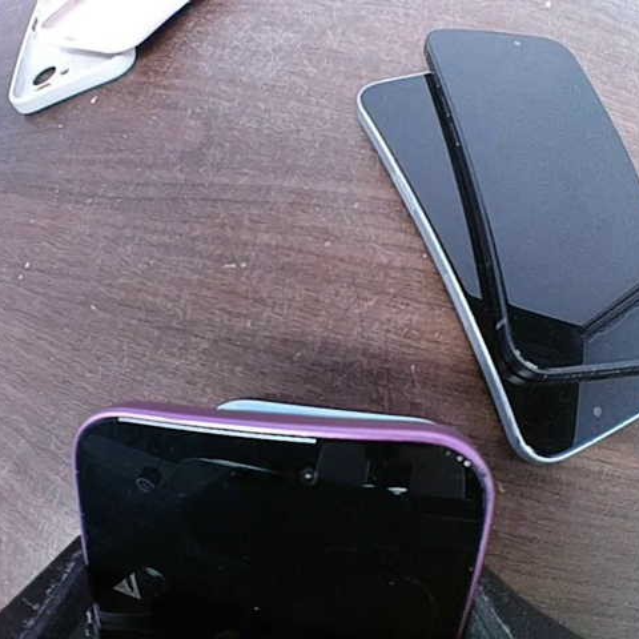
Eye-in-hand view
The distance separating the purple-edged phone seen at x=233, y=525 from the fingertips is 3.3 cm.
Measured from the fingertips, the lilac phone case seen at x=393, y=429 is 5.2 cm away.
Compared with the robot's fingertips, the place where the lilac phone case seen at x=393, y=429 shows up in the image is higher.
